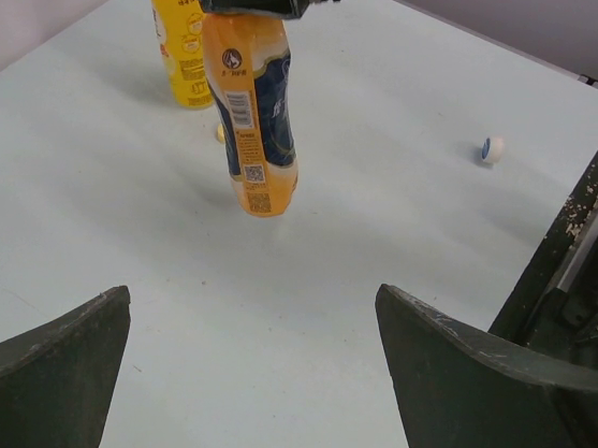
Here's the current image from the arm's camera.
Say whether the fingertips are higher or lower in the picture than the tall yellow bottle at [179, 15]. lower
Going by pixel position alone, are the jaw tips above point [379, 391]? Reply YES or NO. YES
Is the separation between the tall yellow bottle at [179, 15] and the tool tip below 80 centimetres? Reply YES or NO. YES
